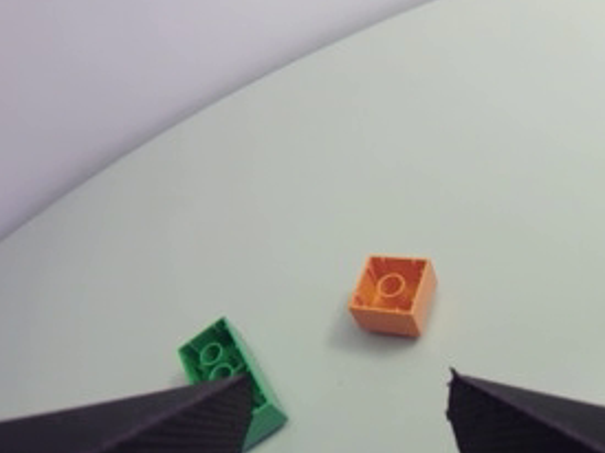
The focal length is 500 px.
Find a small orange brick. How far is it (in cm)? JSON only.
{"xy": [392, 295], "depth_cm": 22.6}
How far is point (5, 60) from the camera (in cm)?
39.4
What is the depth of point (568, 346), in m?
0.200
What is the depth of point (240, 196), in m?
0.360
